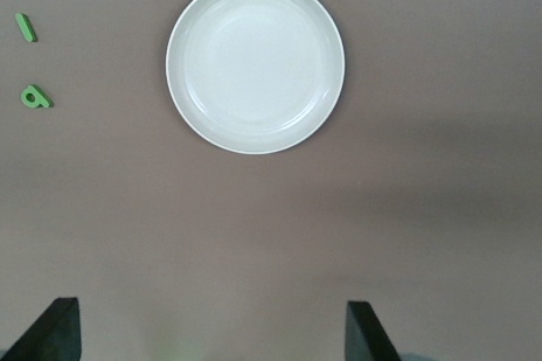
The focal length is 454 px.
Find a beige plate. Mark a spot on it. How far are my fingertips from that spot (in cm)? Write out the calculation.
Where the fingertips would meet: at (217, 311), depth: about 16.4 cm
Beige plate: at (255, 62), depth: about 51.8 cm
Ahead = object depth - fingertip depth = 51.8 - 16.4 = 35.4 cm
Right of the fingertips: about 2.0 cm
Down from the fingertips: about -15.6 cm
Straight-line distance = sqrt(ahead^2 + right^2 + down^2) = sqrt(35.4^2 + 2.0^2 + (-15.6)^2) = 38.7 cm
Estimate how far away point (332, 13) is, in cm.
50.0
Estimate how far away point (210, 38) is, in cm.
51.0
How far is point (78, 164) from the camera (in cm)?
56.6
